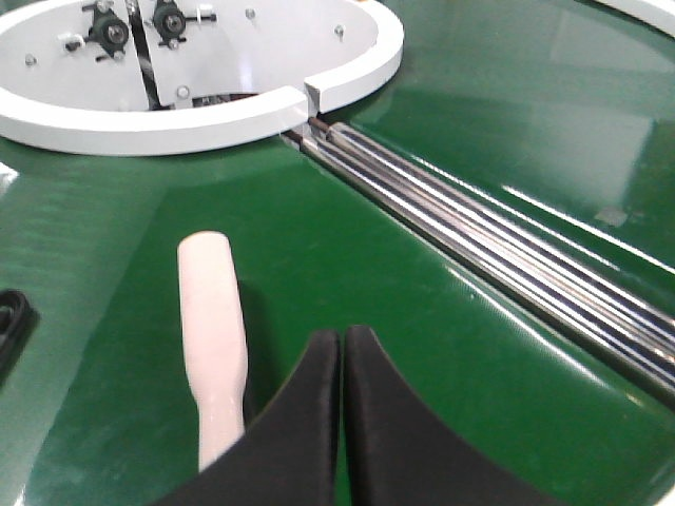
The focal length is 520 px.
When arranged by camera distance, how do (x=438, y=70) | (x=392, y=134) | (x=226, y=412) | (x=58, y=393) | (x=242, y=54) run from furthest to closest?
(x=242, y=54)
(x=438, y=70)
(x=392, y=134)
(x=58, y=393)
(x=226, y=412)

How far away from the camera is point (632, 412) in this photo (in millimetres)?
348

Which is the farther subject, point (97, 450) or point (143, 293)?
point (143, 293)

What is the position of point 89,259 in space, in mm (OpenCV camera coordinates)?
(-214, 20, 454)

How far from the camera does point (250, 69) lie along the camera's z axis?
3.539 feet

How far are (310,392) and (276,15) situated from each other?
104.7 centimetres

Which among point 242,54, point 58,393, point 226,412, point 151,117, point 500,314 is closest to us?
point 226,412

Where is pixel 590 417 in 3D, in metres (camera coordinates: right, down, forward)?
(0.166, 0.119, 0.345)

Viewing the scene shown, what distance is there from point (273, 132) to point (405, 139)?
15.9 cm

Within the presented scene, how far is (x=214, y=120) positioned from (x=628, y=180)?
45.2cm

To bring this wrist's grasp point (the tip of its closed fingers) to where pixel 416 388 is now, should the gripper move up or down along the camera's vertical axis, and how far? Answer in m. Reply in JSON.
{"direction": "down", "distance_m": 0.075}

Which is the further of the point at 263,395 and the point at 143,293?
the point at 143,293

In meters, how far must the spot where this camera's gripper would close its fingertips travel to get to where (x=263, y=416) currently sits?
0.043

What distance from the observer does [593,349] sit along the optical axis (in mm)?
392

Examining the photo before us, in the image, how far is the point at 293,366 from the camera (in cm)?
37.4

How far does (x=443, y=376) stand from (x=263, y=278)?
0.550ft

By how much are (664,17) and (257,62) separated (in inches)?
29.89

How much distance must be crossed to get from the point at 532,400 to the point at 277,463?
329mm

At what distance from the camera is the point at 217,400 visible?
28.1 cm

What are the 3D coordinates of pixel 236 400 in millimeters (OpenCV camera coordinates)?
(-54, 89, 284)

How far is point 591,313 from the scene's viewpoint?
41.6 centimetres

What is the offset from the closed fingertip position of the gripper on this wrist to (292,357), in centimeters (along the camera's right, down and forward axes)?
(-3.2, 5.8, 25.9)

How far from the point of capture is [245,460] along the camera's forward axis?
0.069m

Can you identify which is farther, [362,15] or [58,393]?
[362,15]

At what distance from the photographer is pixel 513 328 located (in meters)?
0.400

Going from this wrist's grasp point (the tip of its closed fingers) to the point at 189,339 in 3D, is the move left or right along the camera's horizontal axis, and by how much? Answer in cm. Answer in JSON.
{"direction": "left", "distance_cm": 9.1}

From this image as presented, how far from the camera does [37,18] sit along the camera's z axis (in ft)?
2.725
